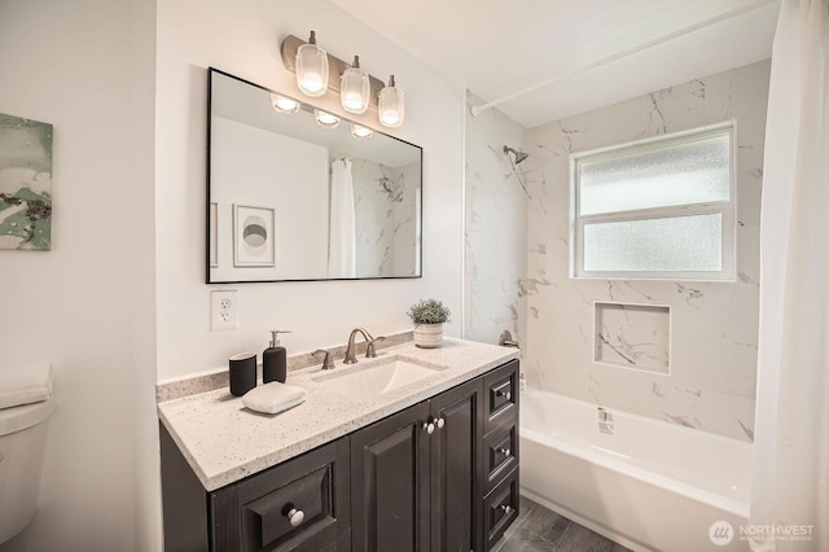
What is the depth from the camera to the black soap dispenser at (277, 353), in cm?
113.6
